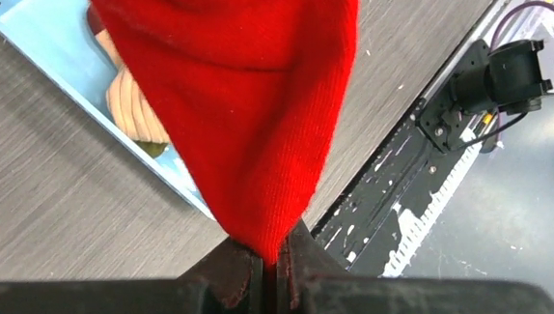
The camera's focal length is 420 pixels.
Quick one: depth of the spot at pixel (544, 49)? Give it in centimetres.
47.5 cm
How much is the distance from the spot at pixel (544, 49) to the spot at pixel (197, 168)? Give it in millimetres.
509 mm
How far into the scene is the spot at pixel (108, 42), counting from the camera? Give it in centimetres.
41.2 cm
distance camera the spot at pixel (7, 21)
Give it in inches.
15.5 in
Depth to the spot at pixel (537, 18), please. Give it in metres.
0.729 m
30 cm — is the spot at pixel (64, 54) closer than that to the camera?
no
